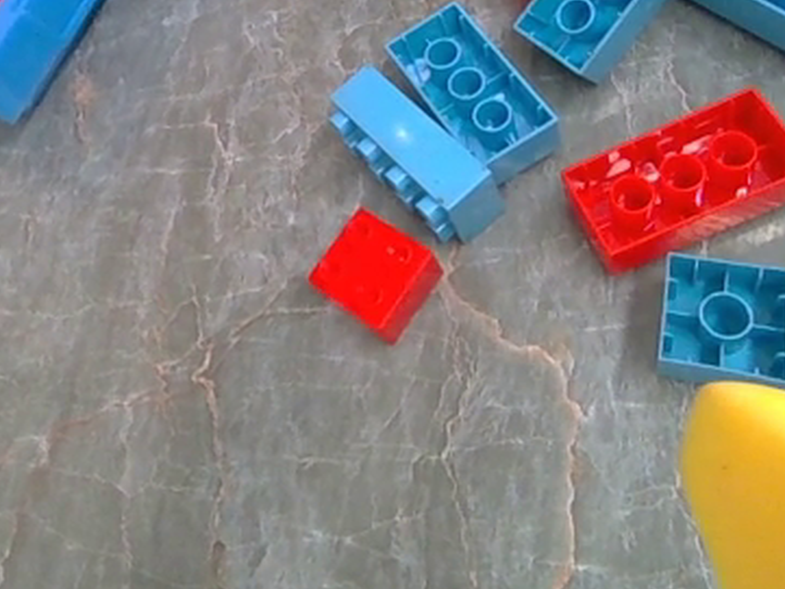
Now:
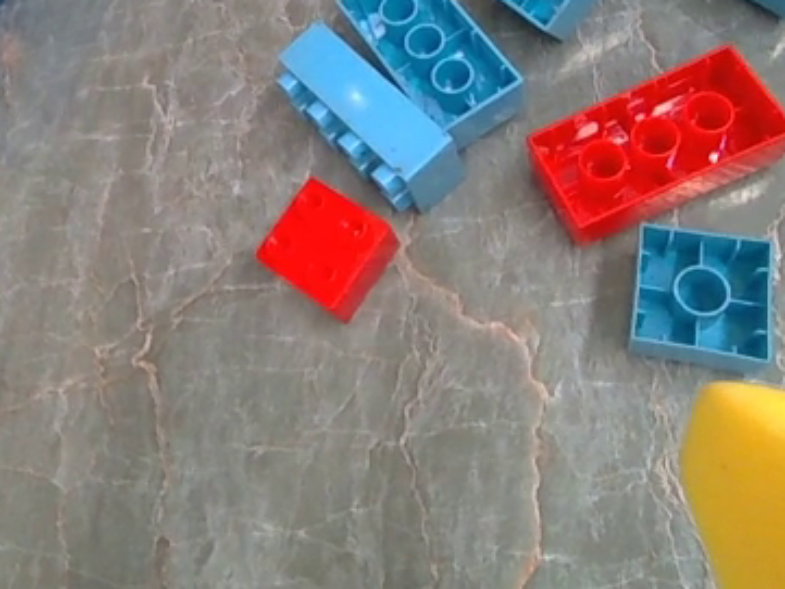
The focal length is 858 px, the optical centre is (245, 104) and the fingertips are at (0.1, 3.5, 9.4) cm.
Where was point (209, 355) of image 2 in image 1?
[264, 372]
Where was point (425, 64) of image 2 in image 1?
[467, 104]
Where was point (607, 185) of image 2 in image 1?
[637, 218]
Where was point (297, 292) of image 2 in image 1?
[346, 315]
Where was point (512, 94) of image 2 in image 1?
[548, 132]
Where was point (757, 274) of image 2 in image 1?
[780, 301]
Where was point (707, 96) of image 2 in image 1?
[732, 135]
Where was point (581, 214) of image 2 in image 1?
[612, 244]
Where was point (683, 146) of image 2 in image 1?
[710, 182]
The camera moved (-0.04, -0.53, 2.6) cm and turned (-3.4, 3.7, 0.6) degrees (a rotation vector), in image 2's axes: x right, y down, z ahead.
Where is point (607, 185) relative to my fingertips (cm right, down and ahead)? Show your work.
In image 1: (637, 218)
Lens distortion: small
Corrected for the turn = (637, 218) rotated by (3.4, -3.7, -0.6) degrees = (571, 160)
Shift in x = 571 - 607 = -36 px
Pixels from centre = 571 - 245 = 326 px
Depth = (focal length × move right - pixels from centre × move ahead) / shift = (858 × (-0.04) - 326 × 2.6) / (-36) = (-34.32 - 847.6) / (-36) = -881.92 / (-36) = 24.5 cm
Right of the camera = (x - centre x) × depth / focal length = (607 - 245) × 24.5 / 858 = 10.3 cm
Down from the camera = (y - centre y) × depth / focal length = (185 - 104) × 24.5 / 858 = 2.3 cm
From the fingertips = (right, down, depth) - fingertips = (10.3, 2.3, 24.5) - (0.1, 3.5, 9.4) = (10.2, -1.2, 15.1) cm
Between the fingers? no
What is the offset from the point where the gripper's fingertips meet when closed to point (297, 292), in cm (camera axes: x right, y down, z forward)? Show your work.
In image 1: (346, 315)
Lens distortion: small
Corrected for the turn = (346, 315) rotated by (3.4, -3.7, -0.6) degrees = (291, 260)
Shift in y = 260 - 292 = -32 px
Pixels from centre = 260 - 104 = 156 px
Depth = (focal length × move down - pixels from centre × move ahead) / shift = (858 × (-0.53) - 156 × 2.6) / (-32) = (-454.74 - 405.6) / (-32) = -860.34 / (-32) = 26.9 cm
Right of the camera = (x - centre x) × depth / focal length = (297 - 245) × 26.9 / 858 = 1.6 cm
Down from the camera = (y - centre y) × depth / focal length = (292 - 104) × 26.9 / 858 = 5.9 cm
From the fingertips = (right, down, depth) - fingertips = (1.6, 5.9, 26.9) - (0.1, 3.5, 9.4) = (1.5, 2.4, 17.5) cm
Between the fingers? no
